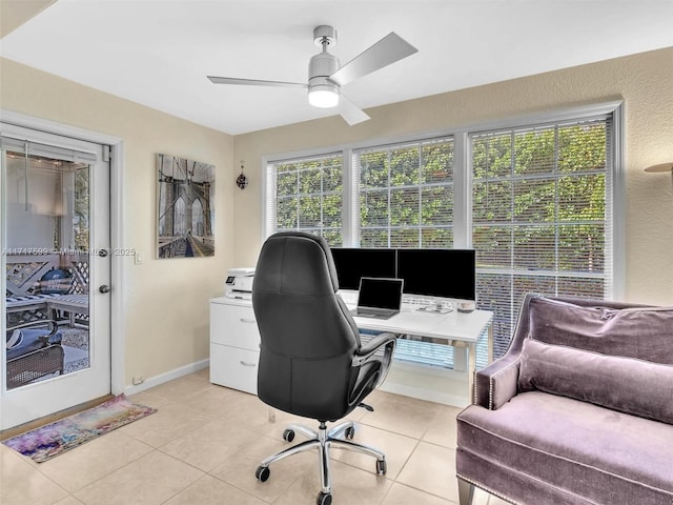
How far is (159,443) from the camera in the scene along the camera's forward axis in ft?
7.39

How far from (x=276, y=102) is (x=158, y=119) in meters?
1.07

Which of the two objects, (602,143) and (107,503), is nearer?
(107,503)

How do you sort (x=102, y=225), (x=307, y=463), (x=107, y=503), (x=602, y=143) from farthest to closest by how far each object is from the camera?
(x=102, y=225) > (x=602, y=143) > (x=307, y=463) > (x=107, y=503)

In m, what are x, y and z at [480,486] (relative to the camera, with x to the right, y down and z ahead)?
(0.62, 1.00, 1.56)

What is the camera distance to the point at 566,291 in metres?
2.53

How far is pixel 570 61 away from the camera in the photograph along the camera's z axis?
92.6 inches

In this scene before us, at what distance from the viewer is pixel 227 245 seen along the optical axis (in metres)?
3.90

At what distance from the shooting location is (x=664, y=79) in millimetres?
2205

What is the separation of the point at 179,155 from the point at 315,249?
2.39 m

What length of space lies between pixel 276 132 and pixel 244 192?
2.34 feet

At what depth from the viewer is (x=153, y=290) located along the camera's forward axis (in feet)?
10.4

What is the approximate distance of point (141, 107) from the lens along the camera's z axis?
10.0ft

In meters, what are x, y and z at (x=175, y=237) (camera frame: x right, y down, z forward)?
(-1.48, -0.14, 3.33)

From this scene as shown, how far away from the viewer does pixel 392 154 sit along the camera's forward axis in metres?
3.13

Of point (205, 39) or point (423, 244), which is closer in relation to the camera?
point (205, 39)

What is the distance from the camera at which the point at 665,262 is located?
7.21 ft

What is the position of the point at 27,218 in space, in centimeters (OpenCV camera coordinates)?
(-212, -23, 250)

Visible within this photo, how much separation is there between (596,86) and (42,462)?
160 inches

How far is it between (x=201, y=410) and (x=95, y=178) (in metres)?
1.99

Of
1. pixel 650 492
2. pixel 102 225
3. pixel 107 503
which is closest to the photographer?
pixel 650 492

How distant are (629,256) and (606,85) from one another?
1105mm

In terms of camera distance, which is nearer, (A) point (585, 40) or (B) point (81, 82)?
(A) point (585, 40)
